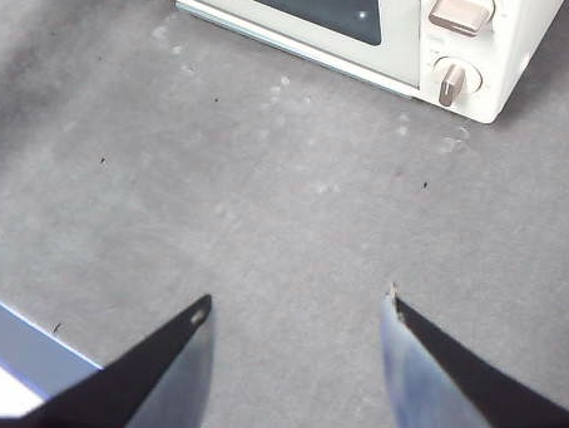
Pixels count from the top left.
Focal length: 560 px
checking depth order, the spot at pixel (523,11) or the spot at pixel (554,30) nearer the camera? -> The spot at pixel (523,11) is nearer the lens.
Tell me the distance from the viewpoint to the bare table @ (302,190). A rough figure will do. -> Approximately 49 cm.
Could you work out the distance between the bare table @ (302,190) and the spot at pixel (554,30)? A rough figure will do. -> roughly 27 cm
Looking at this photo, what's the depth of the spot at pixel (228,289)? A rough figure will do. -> Somewhere near 47 cm.
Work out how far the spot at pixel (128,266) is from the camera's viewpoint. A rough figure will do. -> Looks like 50 cm.
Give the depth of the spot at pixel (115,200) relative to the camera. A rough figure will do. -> It's roughly 53 cm from the lens.
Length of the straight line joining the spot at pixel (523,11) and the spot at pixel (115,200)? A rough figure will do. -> Estimated: 37 cm.
